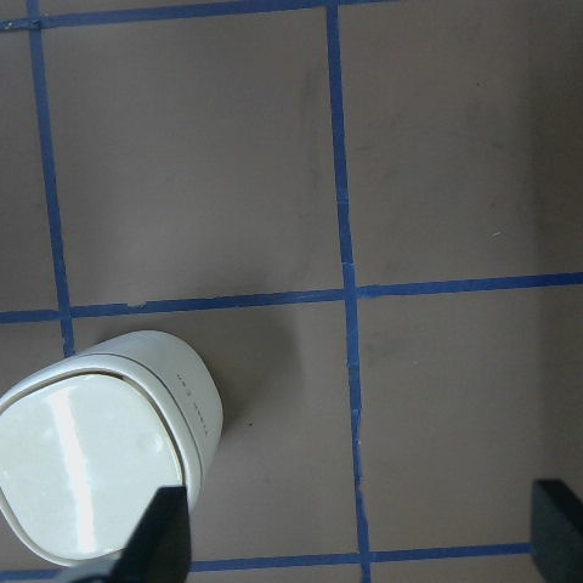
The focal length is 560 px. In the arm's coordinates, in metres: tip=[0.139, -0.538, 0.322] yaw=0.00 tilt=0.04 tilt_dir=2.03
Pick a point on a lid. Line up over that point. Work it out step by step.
Lid: at (81, 450)
Spot straight below the gripper: (338, 339)
Offset right in the image ≈ -0.163 m
Offset up in the image ≈ -0.049 m
Image right, in the arm's axes = (cos(yaw), sin(yaw)) = (cos(0.00), sin(0.00)) = (1.000, 0.000)
Image up, in the arm's axes = (-sin(yaw), cos(yaw)) = (0.000, 1.000)
Move = offset right × image right + offset up × image up = -0.163 × (1.000, 0.000) + (-0.049) × (0.000, 1.000) = (-0.163, -0.049) m
Target = tip + move = (0.139, -0.538) + (-0.163, -0.049) = (-0.024, -0.587) m
Distance to move = √((-0.163)² + (-0.049)²) = 0.170 m
Lined up before the move (within 0.02 m)? 0.170 ≥ 0.02, so no
